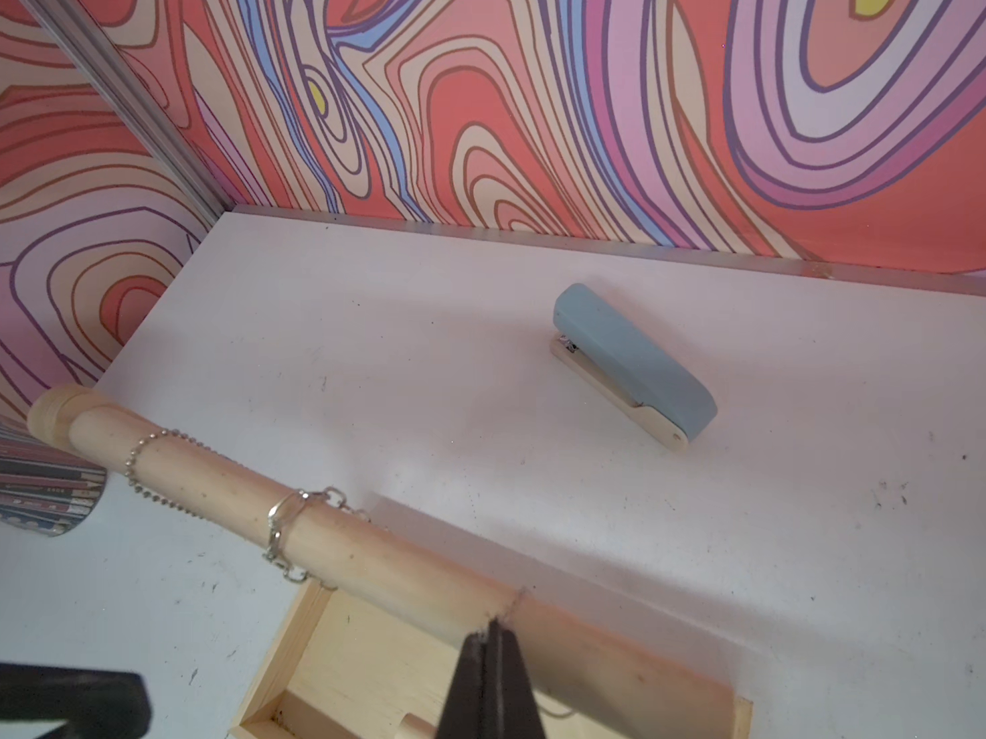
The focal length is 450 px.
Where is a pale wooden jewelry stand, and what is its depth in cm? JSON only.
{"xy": [343, 704], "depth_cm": 33.3}
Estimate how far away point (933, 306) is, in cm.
38.0
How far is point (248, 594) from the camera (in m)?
0.388
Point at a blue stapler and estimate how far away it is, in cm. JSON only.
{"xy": [602, 347], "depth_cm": 36.1}
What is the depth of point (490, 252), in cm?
51.3
